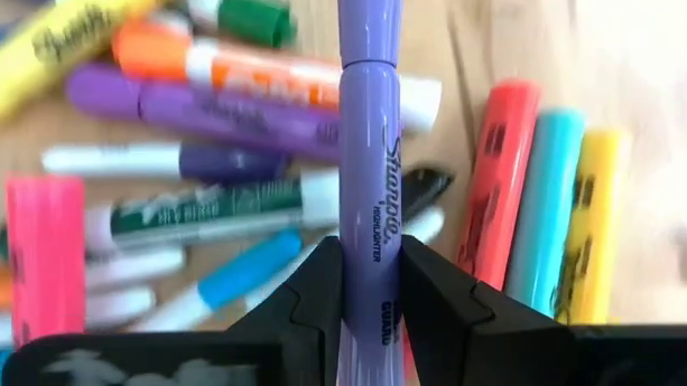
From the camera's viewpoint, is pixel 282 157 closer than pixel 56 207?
No

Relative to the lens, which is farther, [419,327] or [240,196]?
[240,196]

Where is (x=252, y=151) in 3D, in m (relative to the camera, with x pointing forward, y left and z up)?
(0.132, 0.033, 0.015)

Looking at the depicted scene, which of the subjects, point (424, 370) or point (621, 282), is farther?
point (621, 282)

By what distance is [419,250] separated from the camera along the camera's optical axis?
94mm

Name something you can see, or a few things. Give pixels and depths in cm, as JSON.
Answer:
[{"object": "lavender Sharpie marker", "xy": [369, 162], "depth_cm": 9.3}]

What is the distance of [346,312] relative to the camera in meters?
0.09

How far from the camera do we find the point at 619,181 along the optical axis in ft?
0.43

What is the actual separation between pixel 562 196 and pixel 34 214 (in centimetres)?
16.8

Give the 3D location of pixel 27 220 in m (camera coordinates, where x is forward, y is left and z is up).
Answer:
(0.102, 0.090, -0.008)

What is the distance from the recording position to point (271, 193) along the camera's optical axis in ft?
0.41

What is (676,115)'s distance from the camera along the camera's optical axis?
0.15m

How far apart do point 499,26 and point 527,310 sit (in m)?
0.13

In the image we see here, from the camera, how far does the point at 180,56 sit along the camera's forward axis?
5.09 inches

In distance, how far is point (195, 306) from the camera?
4.85 inches

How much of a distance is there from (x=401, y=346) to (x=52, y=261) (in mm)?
103

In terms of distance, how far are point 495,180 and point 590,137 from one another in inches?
1.65

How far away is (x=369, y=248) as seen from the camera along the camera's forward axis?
3.62 inches
